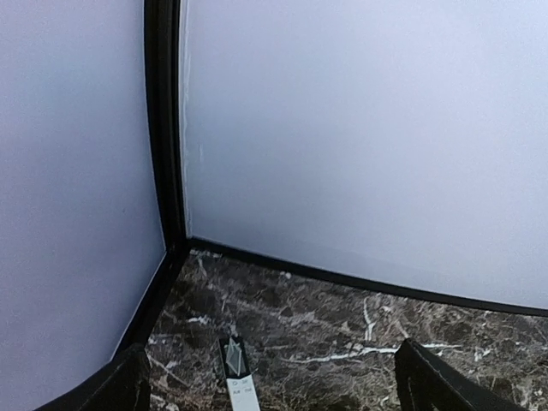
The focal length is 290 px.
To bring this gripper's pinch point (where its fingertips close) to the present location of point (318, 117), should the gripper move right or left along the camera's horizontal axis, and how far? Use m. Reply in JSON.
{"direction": "right", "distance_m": 0.056}

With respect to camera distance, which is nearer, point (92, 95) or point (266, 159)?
point (92, 95)

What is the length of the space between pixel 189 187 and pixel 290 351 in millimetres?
270

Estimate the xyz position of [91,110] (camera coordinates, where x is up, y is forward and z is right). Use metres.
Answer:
(0.087, 0.226, -0.160)

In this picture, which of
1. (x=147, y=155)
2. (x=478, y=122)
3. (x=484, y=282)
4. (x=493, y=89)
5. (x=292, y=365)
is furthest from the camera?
(x=484, y=282)

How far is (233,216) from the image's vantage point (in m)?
0.438

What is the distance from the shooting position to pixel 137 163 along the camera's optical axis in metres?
0.334

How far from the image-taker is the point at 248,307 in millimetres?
387

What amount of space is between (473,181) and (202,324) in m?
0.399

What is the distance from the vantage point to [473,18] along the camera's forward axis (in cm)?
20.1

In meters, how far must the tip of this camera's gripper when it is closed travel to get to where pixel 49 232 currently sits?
0.217

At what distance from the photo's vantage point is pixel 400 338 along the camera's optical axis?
0.370m

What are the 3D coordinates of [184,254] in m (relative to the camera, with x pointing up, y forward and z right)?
(-0.077, 0.452, -0.131)

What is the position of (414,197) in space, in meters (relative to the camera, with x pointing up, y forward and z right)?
(0.012, 0.348, 0.192)

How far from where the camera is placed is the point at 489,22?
0.646ft

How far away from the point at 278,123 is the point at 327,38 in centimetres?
11.3

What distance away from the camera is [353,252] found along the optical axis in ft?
1.414

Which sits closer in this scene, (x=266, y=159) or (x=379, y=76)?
(x=379, y=76)

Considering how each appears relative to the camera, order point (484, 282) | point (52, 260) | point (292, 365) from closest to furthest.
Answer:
point (52, 260), point (292, 365), point (484, 282)

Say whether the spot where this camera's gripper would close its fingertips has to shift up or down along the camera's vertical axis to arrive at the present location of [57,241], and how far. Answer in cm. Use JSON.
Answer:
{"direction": "up", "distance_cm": 2.3}

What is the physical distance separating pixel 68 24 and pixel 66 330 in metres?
0.279

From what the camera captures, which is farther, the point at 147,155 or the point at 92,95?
the point at 147,155

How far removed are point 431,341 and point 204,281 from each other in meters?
0.359

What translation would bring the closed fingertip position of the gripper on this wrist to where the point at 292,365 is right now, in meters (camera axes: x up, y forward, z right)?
(-0.145, 0.240, 0.030)

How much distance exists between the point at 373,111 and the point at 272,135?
121 mm

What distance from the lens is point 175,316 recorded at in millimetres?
360

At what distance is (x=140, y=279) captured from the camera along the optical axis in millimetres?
397
